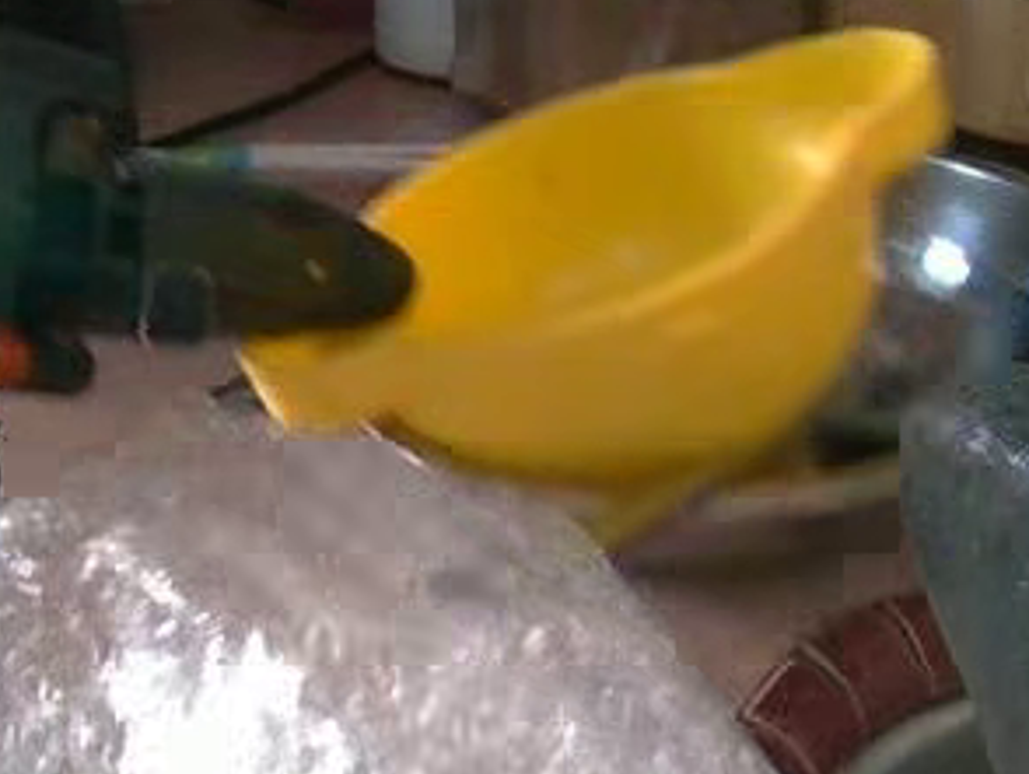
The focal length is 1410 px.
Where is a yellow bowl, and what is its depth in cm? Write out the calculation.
Location: (631, 369)
Edge pixels: (251, 369), (872, 229)
Span in the image = √((872 − 251)² + (369 − 229)²) = 637 px
Real span ≈ 11.4 cm
Distance = focal length × real span / span in the image = 1410 × 11.4 / 637 = 25.2 cm
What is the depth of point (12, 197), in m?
0.220
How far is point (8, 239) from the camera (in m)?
0.220
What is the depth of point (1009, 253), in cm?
28.9
